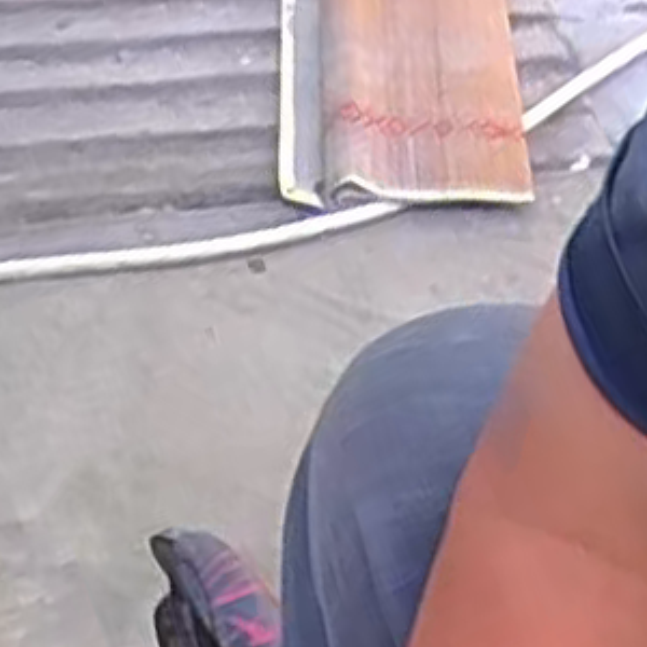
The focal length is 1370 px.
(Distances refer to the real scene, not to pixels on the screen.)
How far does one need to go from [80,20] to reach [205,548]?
3.481 feet

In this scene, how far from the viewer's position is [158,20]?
1.640 metres

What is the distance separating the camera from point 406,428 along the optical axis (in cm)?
43.1

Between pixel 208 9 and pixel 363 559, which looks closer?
pixel 363 559

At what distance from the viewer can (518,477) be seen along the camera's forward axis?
0.340 meters

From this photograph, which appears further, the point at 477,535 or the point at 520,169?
the point at 520,169

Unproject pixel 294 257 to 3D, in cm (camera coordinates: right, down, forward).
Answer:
(-3.0, -6.9, 149.5)

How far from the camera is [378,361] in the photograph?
17.91 inches

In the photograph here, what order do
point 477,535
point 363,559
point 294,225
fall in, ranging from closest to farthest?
point 477,535, point 363,559, point 294,225

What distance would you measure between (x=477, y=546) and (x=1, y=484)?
36.33 inches

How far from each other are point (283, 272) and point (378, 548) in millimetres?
1048

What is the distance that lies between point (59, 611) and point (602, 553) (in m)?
0.806

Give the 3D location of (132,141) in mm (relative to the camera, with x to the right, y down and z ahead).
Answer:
(-209, -199, 1583)

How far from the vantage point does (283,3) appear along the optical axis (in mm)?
1628

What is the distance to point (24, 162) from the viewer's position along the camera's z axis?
1591 millimetres

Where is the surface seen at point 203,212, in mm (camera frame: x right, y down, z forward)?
(-128, -119, 1540)

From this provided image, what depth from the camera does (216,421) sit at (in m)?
1.279

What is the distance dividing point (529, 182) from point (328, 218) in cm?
23.0

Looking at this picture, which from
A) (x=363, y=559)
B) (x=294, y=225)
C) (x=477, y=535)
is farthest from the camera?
(x=294, y=225)

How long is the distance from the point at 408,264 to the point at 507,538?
3.769 feet

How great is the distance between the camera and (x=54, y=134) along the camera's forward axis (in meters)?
1.600

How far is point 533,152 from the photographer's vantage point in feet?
5.151
